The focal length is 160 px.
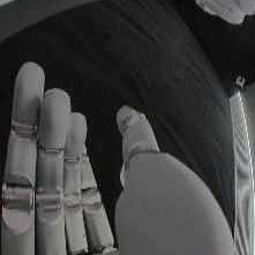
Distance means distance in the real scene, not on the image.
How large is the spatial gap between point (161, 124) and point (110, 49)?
518mm

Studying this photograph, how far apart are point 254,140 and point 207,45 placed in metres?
1.535

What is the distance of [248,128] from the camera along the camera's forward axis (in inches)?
78.64

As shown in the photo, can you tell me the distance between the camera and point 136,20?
52.56 inches

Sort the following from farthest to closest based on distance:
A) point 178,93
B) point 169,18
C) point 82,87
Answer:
point 169,18, point 178,93, point 82,87

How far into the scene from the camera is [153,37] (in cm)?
140.0

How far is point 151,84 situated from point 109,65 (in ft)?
1.142

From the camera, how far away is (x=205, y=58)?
8.134ft

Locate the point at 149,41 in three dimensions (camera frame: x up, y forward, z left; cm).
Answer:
(62.6, 133.2, -20.0)

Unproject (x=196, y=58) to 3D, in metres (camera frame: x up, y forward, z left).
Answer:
(0.817, 2.067, -0.988)

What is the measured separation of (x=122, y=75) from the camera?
953mm

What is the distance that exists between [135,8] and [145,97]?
2.951ft

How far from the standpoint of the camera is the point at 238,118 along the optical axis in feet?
7.686

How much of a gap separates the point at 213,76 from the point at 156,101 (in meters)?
1.879

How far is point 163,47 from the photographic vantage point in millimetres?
1455

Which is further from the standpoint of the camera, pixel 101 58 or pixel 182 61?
pixel 182 61

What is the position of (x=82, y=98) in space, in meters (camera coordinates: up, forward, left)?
(0.114, 0.717, 0.211)

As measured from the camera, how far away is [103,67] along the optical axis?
34.42 inches

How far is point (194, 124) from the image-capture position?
1341 millimetres

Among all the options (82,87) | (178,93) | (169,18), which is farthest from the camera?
(169,18)

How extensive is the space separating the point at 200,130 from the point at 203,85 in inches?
28.66

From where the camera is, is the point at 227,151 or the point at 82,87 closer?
the point at 82,87
